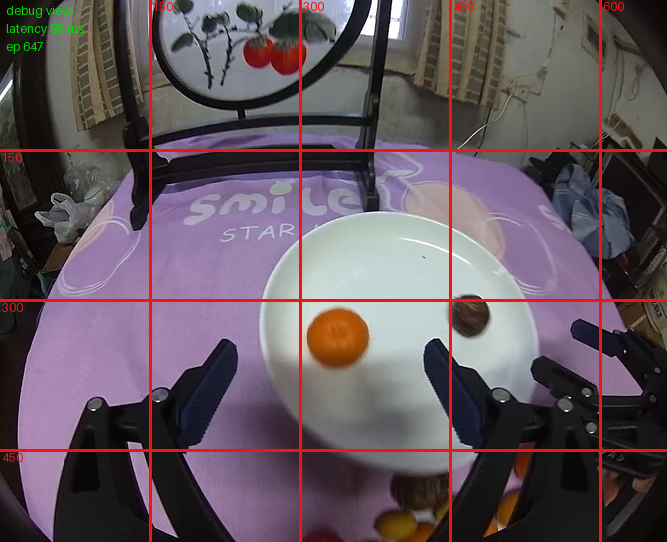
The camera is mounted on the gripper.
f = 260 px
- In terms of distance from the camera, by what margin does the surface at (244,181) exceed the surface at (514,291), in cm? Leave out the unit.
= 12.8
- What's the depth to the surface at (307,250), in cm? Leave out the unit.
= 24.1
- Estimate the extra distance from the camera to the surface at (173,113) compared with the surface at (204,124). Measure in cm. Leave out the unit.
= 43.4
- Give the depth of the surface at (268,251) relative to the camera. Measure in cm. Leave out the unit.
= 26.0
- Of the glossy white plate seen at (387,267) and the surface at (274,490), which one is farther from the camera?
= glossy white plate seen at (387,267)
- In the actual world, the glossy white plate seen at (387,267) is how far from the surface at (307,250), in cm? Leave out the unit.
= 8.4
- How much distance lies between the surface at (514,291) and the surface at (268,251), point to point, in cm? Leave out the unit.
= 26.5
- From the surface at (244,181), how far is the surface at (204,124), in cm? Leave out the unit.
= 10.8
